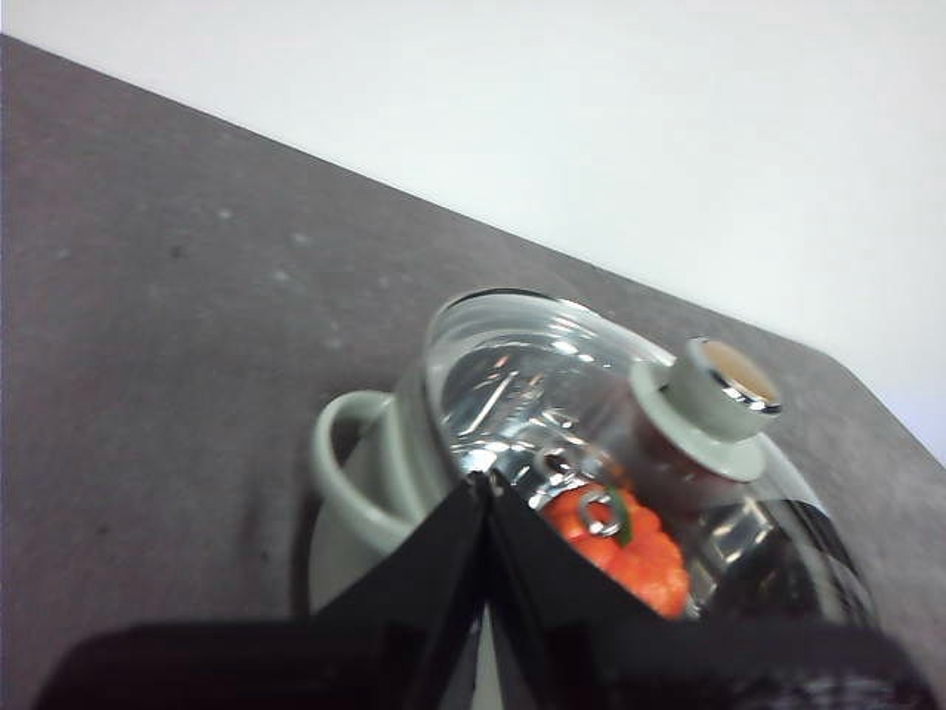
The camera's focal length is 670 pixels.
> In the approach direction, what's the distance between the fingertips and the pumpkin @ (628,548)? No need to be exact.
approximately 14 cm
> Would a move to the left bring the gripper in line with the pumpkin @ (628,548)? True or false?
false
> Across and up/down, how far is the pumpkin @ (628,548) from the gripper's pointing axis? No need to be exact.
7 cm to the right, then 12 cm down
